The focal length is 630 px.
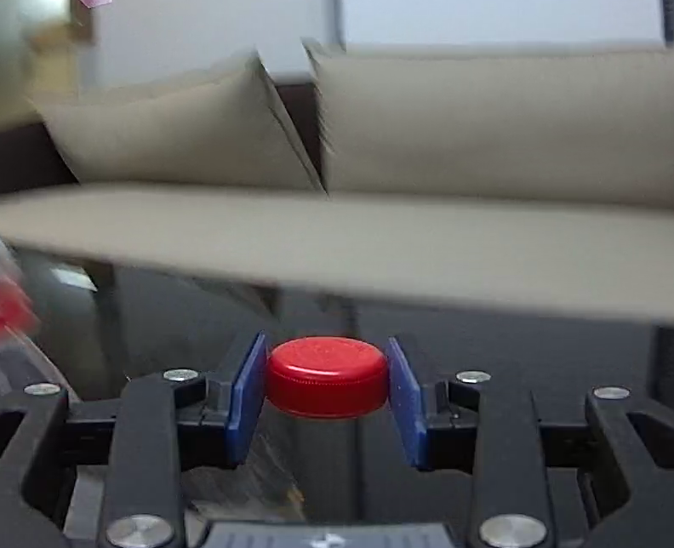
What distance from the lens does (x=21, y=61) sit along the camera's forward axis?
3.309 metres

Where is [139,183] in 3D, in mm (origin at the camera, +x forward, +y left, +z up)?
(1769, 574, 257)

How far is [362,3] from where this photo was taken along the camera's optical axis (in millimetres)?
1735

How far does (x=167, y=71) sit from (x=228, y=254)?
1.354 meters

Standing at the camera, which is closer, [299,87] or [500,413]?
[500,413]

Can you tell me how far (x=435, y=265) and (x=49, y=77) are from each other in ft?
11.385

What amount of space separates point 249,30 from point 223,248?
1.119 meters

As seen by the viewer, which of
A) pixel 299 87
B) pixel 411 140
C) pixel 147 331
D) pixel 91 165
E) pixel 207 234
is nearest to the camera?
pixel 147 331

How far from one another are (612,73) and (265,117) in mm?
815

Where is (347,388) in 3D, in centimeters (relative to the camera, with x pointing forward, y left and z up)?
(12.4, -0.2, -2.3)

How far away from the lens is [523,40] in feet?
5.059

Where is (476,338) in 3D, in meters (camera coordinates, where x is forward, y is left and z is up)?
(0.583, -0.130, -0.061)

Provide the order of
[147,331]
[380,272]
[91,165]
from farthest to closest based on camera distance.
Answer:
[91,165] > [380,272] > [147,331]

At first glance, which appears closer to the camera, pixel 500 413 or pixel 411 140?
pixel 500 413

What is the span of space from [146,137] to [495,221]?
0.993m

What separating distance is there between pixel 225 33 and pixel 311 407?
2.037 meters

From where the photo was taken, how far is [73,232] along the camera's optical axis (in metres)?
1.257

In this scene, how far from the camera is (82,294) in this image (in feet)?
2.515

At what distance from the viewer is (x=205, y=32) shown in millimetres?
1998

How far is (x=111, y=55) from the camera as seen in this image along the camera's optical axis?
224.5 cm

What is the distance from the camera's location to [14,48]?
323.9 centimetres

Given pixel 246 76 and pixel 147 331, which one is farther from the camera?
pixel 246 76

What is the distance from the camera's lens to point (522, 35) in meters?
1.537
